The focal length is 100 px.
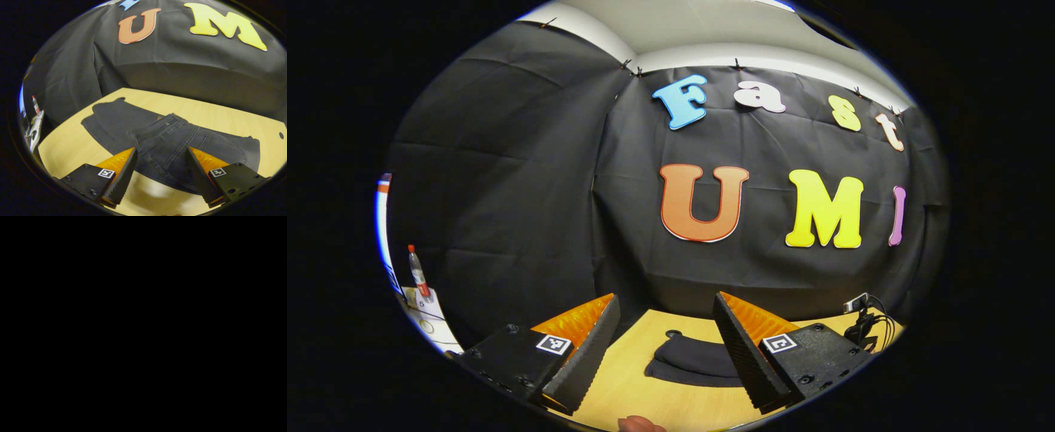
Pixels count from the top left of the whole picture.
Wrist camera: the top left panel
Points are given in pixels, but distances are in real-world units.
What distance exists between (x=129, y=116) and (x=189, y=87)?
319 millimetres

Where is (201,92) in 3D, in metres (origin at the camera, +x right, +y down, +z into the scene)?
(0.275, -0.090, 0.397)

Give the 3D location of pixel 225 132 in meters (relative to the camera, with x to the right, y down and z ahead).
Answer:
(0.264, 0.091, 0.218)

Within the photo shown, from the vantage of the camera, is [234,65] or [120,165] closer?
[120,165]

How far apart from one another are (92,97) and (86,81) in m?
0.167

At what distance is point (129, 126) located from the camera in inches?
12.04

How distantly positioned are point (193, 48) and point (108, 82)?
62.4cm

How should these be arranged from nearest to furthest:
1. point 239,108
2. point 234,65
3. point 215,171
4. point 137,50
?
point 215,171
point 234,65
point 239,108
point 137,50

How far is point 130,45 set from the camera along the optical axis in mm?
441

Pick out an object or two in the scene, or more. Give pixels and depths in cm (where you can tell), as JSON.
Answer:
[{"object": "dark jeans", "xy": [178, 143]}, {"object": "pale wooden bench", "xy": [226, 120], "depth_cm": 26.7}]

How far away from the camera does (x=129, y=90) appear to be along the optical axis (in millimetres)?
634

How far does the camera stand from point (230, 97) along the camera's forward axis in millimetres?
309

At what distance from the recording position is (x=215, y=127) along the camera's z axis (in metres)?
0.250

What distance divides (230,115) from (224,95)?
112 mm

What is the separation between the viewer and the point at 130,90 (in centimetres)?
63.6

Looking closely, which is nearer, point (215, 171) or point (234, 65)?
point (215, 171)

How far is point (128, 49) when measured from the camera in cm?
46.3

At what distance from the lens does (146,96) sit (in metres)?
0.524
